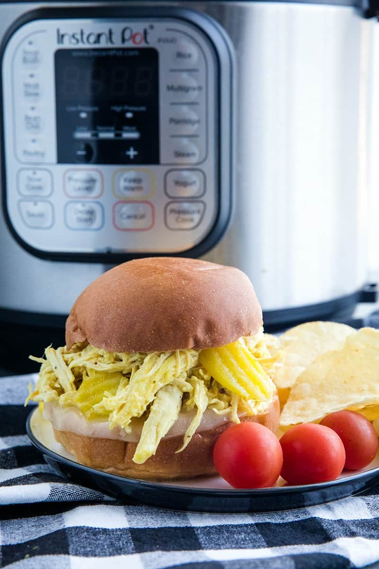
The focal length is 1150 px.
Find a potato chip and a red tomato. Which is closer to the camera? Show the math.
Potato chip: at (305, 350), depth ≈ 64.1 cm
Red tomato: at (248, 455), depth ≈ 51.0 cm
Depths: 51.0 < 64.1
Closer: red tomato
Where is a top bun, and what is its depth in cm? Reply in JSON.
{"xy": [165, 307], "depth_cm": 53.1}
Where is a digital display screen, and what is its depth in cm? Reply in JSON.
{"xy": [107, 105], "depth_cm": 65.1}
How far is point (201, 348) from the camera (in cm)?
53.5
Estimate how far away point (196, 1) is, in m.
0.641
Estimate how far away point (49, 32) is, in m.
0.651
